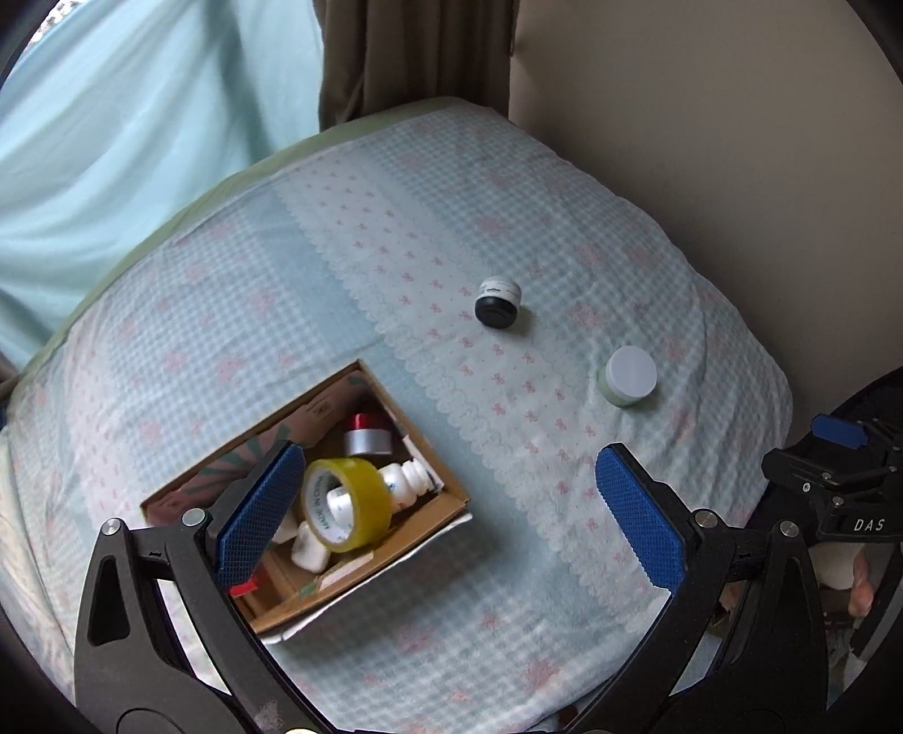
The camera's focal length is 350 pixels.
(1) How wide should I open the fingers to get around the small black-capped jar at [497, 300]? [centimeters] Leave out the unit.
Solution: 5.2
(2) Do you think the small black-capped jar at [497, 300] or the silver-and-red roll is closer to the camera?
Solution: silver-and-red roll
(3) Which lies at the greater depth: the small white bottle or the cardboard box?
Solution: small white bottle
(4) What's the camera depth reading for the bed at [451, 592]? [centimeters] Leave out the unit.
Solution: 31.0
